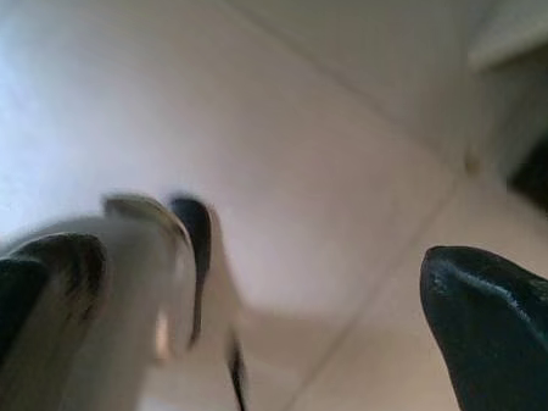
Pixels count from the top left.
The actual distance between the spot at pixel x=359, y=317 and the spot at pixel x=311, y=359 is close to 81 millimeters.
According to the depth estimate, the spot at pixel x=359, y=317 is 621 millimeters from the camera.
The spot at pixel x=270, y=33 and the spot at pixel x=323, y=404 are 458 millimeters apart.
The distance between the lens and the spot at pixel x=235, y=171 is 589 millimeters.
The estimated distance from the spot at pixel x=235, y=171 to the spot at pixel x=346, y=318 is 229 millimeters.
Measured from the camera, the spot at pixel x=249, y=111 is 579 millimeters away.
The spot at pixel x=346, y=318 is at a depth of 620 millimeters.
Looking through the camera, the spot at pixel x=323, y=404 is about 631 millimeters away.
